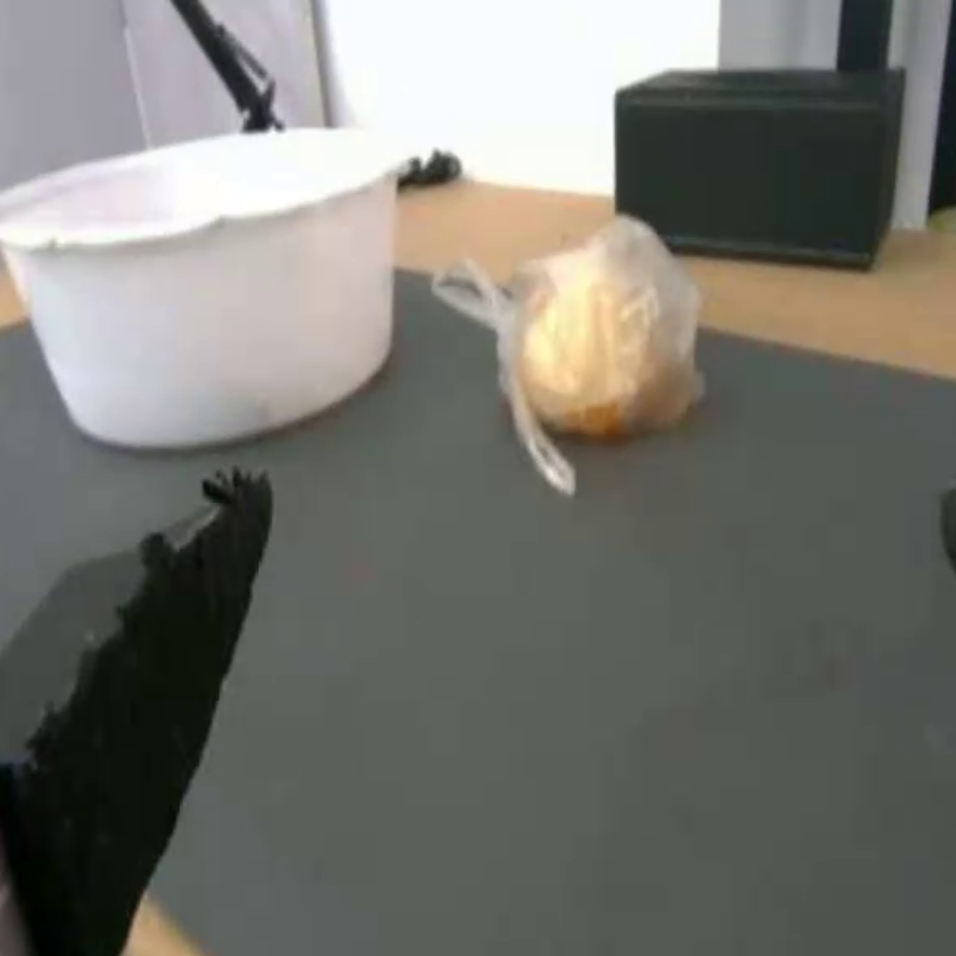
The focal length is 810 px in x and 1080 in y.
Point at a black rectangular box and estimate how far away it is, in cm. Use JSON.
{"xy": [747, 162], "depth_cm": 60.6}
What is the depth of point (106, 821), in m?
0.085
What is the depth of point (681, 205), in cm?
63.8
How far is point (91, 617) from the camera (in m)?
0.091
